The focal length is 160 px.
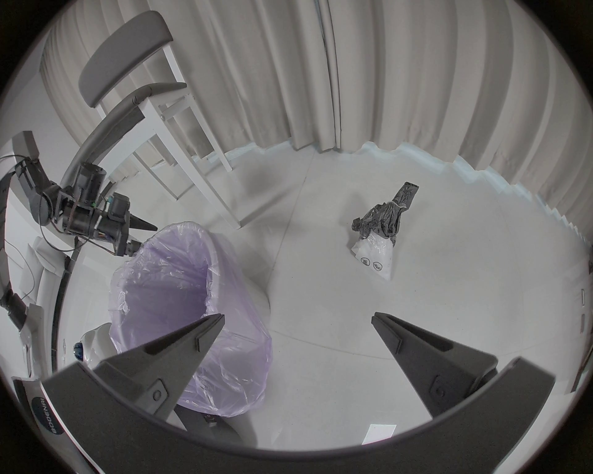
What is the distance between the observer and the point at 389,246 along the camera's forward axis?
1.015 ft

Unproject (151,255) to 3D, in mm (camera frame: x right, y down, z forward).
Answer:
(-256, 31, 222)

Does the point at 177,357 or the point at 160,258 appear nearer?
the point at 177,357

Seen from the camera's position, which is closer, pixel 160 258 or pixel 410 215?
pixel 160 258

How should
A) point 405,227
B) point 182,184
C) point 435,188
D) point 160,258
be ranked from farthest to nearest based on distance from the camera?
point 182,184 → point 435,188 → point 405,227 → point 160,258

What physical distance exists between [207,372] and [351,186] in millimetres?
564

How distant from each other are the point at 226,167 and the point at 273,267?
1.832 feet

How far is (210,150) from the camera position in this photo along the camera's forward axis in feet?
2.68

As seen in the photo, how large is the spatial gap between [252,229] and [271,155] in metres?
0.42

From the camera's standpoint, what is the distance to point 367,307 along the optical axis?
319 millimetres

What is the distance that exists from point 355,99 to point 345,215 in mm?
388

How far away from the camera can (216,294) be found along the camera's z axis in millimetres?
151

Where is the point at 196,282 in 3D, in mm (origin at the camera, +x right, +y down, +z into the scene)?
(-196, 88, 280)

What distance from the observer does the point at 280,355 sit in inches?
11.86

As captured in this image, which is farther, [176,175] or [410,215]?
[176,175]

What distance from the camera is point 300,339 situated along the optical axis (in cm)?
31.5

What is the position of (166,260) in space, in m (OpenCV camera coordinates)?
(-0.236, 0.042, 0.240)

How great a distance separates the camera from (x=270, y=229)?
47.9 cm

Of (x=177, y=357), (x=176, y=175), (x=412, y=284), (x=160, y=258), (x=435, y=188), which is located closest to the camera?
(x=177, y=357)

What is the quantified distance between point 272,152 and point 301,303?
2.201 ft

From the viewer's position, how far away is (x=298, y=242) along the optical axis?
439mm

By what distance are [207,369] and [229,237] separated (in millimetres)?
419

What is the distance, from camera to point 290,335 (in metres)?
0.32
